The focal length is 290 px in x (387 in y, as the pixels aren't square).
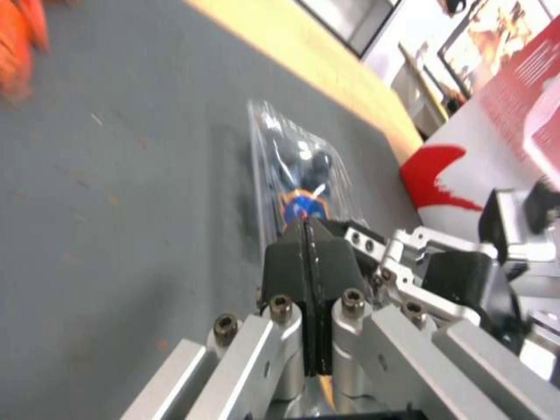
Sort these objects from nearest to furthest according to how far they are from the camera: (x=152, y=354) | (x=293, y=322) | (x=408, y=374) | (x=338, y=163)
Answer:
(x=408, y=374), (x=293, y=322), (x=152, y=354), (x=338, y=163)

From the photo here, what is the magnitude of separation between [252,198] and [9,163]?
0.476 feet

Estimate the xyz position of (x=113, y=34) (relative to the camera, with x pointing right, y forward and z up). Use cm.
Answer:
(-12.9, 21.7, 10.3)

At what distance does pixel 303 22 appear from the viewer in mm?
551

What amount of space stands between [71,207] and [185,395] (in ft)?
0.387

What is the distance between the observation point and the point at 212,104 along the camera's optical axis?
0.254 metres

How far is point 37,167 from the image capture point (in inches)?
5.58

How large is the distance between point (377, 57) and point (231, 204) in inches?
137.24

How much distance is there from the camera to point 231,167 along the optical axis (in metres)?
0.232

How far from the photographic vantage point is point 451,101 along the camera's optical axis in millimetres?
1453

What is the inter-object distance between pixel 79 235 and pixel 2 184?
0.117ft

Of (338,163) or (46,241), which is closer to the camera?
(46,241)

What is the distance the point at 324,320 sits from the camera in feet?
0.304

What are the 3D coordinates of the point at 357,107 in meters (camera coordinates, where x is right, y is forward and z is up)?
(0.142, 0.513, 0.142)

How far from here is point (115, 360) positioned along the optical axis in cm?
12.6

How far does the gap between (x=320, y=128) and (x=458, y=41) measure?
133.6 centimetres

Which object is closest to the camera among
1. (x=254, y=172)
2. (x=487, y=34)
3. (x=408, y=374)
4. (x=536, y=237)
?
(x=408, y=374)

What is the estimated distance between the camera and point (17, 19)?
6.01 inches

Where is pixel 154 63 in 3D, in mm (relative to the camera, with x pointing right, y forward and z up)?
(-102, 231, 91)

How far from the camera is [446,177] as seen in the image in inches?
16.54

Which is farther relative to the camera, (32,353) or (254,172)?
(254,172)

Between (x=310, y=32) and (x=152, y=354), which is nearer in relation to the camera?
(x=152, y=354)

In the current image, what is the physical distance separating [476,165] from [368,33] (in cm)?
327.2
